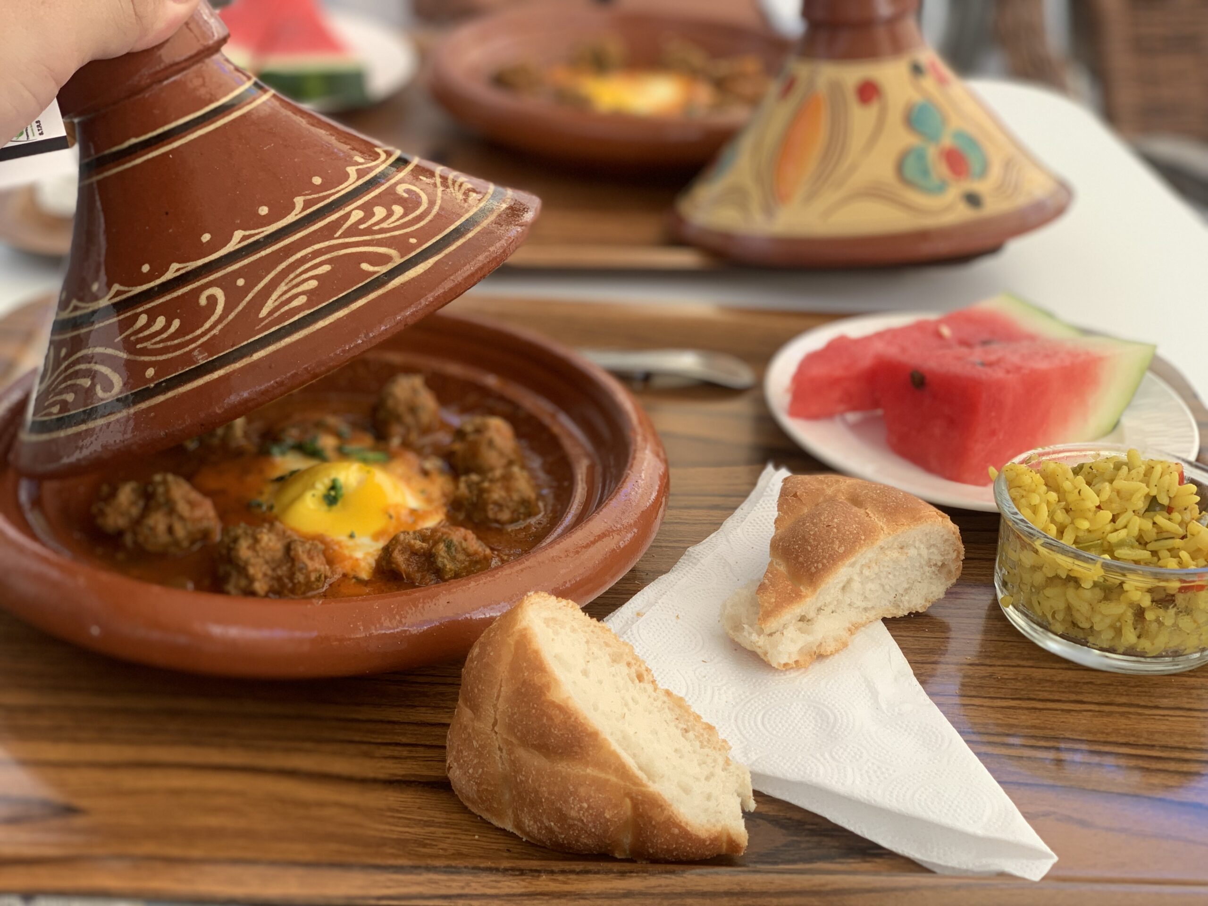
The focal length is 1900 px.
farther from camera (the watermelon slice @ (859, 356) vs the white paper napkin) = watermelon slice
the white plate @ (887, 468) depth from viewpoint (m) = 0.795
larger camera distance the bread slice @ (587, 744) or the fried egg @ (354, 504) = fried egg
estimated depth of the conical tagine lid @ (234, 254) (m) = 0.665
